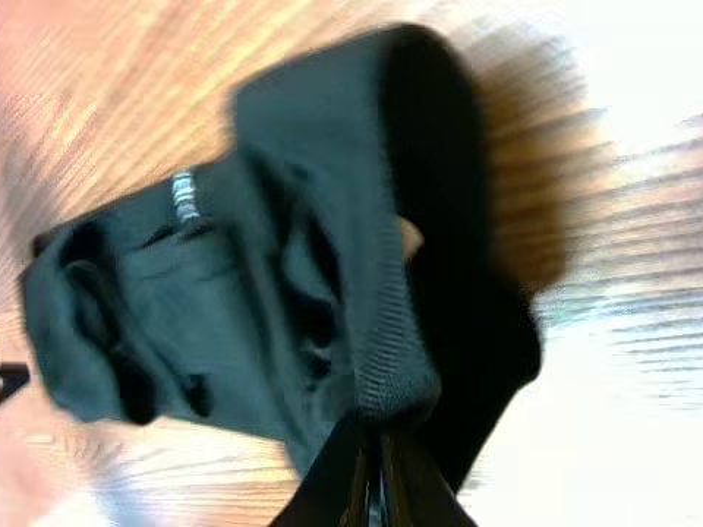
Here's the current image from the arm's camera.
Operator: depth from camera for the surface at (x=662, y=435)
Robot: about 17.8 centimetres
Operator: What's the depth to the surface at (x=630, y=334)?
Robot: about 17.1 centimetres
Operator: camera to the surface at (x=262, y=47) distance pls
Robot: about 21.6 centimetres
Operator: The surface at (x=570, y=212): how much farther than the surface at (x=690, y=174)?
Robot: about 2.4 centimetres
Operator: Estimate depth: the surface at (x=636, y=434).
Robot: about 18.3 centimetres
